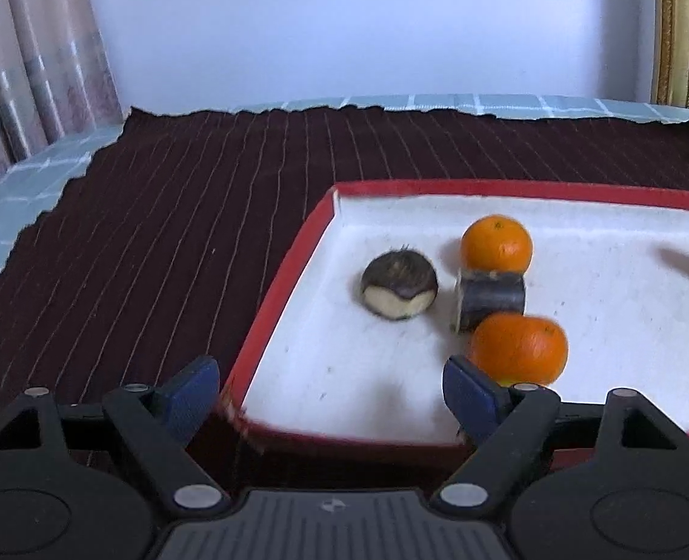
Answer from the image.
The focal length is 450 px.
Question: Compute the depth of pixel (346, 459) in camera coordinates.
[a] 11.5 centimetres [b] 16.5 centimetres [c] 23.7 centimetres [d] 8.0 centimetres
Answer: [b] 16.5 centimetres

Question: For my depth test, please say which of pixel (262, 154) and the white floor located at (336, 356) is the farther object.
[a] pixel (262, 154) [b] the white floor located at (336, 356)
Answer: [a] pixel (262, 154)

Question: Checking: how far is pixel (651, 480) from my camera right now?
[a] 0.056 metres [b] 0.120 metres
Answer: [a] 0.056 metres

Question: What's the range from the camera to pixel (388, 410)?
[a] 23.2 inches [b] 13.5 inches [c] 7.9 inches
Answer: [c] 7.9 inches

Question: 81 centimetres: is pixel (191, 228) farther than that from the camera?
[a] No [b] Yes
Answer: [a] No

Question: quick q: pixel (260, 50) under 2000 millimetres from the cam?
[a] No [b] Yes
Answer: [b] Yes

